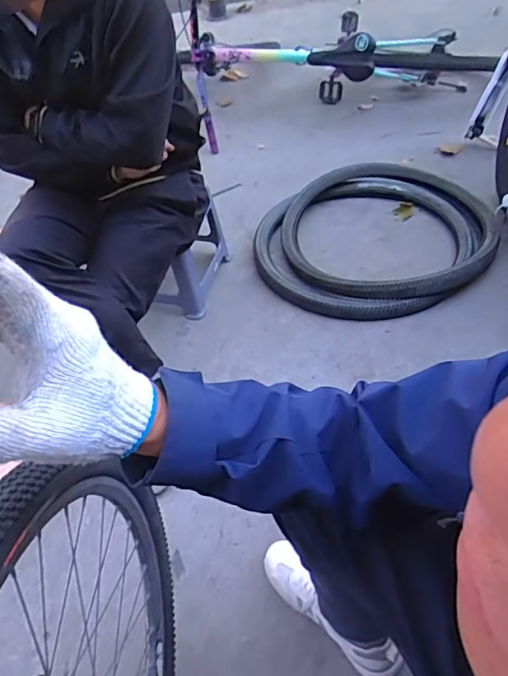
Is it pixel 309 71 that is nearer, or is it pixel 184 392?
pixel 184 392

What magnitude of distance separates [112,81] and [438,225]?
3.200 ft

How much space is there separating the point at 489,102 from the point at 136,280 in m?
1.234

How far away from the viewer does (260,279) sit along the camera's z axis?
4.921 feet

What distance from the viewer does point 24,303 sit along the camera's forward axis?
0.287 metres

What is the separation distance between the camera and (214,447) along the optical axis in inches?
15.17

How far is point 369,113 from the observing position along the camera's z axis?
201.8 cm

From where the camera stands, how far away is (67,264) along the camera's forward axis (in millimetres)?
1007

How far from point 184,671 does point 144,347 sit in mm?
581

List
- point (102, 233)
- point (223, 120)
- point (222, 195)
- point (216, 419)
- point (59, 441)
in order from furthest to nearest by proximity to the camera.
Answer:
point (223, 120) > point (222, 195) > point (102, 233) > point (216, 419) > point (59, 441)

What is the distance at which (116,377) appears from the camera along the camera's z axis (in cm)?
34.2

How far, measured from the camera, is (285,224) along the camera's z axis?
155.7 cm

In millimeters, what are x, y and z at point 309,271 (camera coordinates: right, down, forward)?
(154, -183, 1439)

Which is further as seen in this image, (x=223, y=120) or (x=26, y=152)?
(x=223, y=120)

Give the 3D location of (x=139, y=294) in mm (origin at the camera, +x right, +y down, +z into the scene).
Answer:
(-245, -95, 1135)

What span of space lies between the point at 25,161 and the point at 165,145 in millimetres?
288

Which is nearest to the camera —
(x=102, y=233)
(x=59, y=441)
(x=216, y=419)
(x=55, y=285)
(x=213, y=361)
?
(x=59, y=441)

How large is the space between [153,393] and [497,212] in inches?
53.57

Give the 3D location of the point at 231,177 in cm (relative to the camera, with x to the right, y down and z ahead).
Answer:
(-7.9, -57.8, 188.6)

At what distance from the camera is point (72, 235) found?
1.053 meters

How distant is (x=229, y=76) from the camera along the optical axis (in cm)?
241.1

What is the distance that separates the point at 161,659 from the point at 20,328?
70.9 cm

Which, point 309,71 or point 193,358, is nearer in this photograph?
point 193,358
